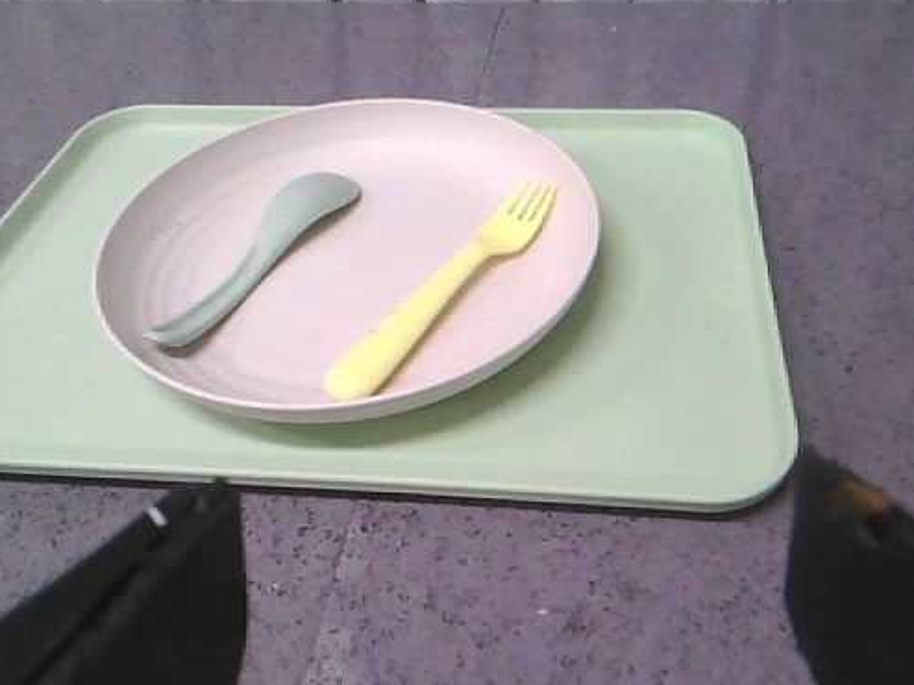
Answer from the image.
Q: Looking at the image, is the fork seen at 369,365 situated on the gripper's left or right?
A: left
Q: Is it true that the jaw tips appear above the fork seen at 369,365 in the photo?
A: no
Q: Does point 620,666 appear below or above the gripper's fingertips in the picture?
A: below
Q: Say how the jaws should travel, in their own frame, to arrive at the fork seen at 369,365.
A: left: 55 mm, down: 87 mm and forward: 238 mm
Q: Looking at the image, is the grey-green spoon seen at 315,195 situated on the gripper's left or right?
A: left
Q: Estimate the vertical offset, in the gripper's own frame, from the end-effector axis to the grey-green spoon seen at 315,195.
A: down: 44 mm
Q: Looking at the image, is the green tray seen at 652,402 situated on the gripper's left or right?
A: right
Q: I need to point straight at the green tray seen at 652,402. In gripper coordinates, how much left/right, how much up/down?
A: right: 59 mm and down: 97 mm
